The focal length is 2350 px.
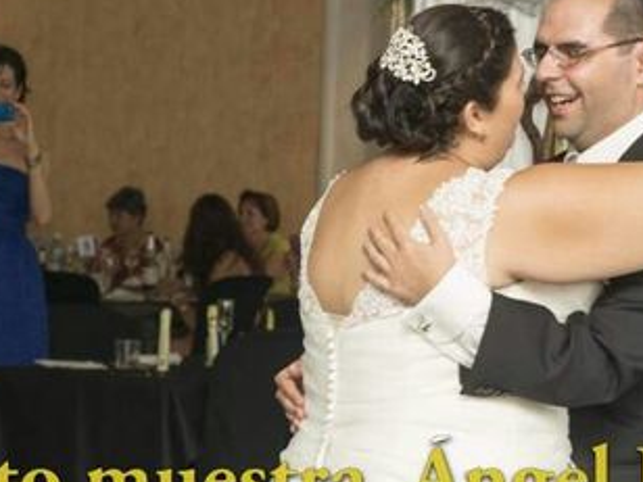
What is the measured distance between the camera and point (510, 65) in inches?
126

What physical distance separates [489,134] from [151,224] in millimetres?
11693

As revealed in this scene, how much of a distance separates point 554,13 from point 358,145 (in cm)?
1076

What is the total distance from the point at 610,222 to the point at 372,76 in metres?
0.38

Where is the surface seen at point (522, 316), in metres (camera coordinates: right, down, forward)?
(0.27, 0.10, 3.13)

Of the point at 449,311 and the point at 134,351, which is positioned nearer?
the point at 449,311

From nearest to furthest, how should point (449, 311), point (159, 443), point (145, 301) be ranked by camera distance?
1. point (449, 311)
2. point (159, 443)
3. point (145, 301)

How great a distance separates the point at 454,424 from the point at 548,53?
0.66 m

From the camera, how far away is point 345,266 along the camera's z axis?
10.5 feet

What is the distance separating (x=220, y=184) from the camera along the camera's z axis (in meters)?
14.8

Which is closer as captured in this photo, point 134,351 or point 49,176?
point 134,351

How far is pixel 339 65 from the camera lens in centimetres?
1457

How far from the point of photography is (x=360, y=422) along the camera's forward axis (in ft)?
10.6

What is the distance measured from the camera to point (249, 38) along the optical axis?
14813 mm

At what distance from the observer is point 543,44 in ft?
11.7

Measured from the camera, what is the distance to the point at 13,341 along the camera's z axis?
8526 millimetres

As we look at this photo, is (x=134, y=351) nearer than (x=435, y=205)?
No

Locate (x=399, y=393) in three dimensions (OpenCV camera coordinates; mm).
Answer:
(106, 207, 3191)

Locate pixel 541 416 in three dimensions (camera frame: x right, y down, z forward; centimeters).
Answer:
(31, 24, 326)

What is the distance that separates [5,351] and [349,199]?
213 inches

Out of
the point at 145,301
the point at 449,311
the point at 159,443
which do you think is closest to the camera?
the point at 449,311

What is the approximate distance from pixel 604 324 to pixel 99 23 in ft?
39.7

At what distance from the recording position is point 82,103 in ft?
49.5
